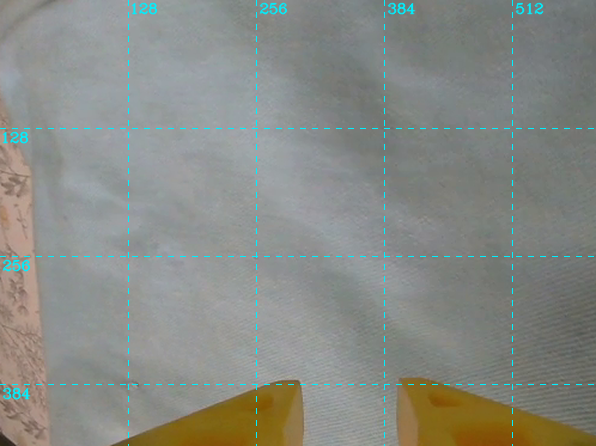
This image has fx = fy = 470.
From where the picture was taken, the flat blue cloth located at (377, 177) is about 15.1cm away.
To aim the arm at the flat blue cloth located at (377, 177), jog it 1.0cm to the right and 2.2cm up.
